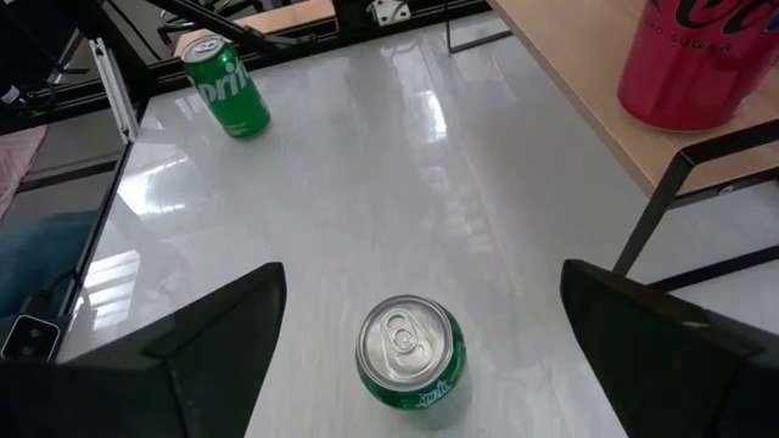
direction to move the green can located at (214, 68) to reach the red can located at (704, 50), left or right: right
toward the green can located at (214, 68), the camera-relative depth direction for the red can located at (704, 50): farther
